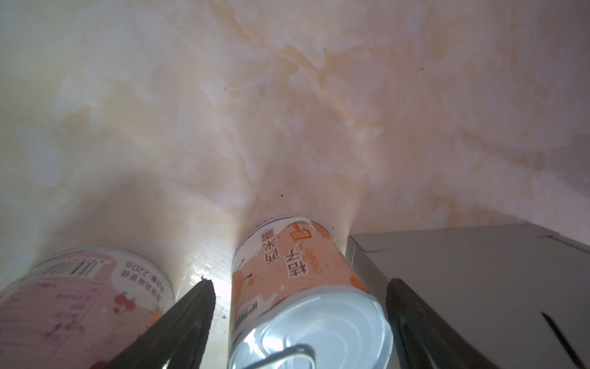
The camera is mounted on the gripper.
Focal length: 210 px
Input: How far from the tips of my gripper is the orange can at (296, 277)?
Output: 1.3 cm in a straight line.
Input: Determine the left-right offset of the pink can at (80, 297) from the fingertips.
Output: Roughly 8.9 cm left for the pink can at (80, 297).
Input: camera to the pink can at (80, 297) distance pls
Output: Maybe 8.5 cm.
